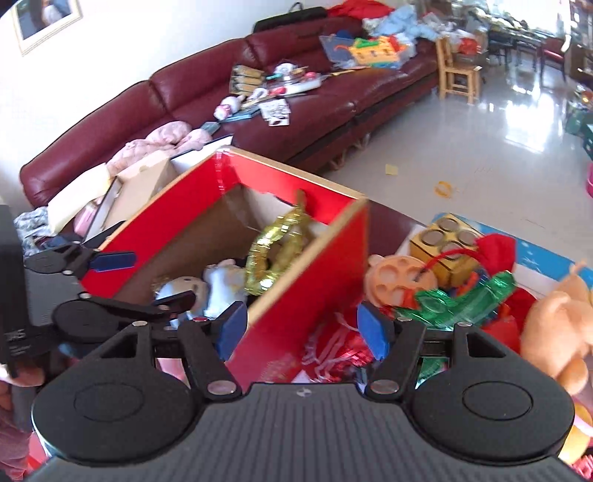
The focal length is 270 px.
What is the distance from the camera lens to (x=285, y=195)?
36.7 cm

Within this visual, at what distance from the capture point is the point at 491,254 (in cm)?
32.2

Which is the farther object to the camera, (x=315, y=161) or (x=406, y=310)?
(x=315, y=161)

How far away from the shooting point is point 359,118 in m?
1.407

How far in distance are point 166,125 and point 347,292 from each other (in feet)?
4.224

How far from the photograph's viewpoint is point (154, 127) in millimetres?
1203

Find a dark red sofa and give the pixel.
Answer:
(318, 122)

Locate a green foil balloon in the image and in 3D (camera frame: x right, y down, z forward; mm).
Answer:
(463, 300), at (177, 65, 266)

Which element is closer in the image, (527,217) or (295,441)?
(295,441)

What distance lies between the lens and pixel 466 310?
0.256 m

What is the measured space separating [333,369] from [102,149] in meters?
1.425

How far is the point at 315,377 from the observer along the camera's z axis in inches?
11.28

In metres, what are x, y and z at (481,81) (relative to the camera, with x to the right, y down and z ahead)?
(1.822, -1.638, 2.043)

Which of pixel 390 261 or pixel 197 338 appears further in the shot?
pixel 390 261

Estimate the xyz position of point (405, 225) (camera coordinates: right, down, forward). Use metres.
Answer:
(0.217, -0.034, 0.564)

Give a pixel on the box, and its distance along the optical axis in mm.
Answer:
[304, 319], 288 mm

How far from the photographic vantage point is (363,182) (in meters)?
1.382

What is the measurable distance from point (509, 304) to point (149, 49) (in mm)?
1868

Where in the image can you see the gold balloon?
[276, 256]

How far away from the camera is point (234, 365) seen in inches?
8.82

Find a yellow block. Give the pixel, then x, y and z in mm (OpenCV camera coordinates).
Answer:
(444,241), at (209, 0, 373)

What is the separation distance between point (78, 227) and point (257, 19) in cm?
175.7
